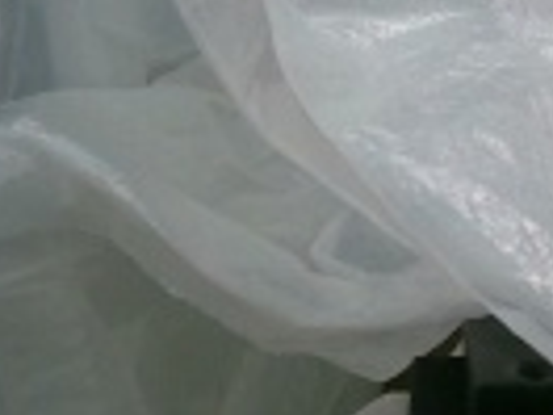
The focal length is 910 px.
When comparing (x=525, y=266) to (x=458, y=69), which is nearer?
(x=525, y=266)

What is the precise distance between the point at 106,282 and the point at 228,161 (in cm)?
3.0

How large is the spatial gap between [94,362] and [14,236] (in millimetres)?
22

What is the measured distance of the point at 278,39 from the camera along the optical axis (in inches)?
4.41

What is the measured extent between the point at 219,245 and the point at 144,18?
0.114 feet

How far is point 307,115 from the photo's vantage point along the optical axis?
4.08 inches

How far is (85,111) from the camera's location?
118 millimetres

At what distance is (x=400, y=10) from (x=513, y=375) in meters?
0.063

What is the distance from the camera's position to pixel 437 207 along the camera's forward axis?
0.095 m

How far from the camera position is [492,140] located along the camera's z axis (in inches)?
4.07

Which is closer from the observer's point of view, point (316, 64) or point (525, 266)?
point (525, 266)

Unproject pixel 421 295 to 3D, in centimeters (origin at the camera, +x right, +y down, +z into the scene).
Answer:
(1.6, 0.9, 9.7)

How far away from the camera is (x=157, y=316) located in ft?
0.433

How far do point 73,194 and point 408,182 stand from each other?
0.041 metres

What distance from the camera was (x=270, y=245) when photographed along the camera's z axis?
0.101m

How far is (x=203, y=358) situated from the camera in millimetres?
132

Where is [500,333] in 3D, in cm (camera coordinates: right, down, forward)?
(2.2, 1.2, 8.8)

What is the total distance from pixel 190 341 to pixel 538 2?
70 mm

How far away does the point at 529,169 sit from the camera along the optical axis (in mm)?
101

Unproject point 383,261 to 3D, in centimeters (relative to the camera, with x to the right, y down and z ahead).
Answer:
(1.2, 0.6, 10.0)
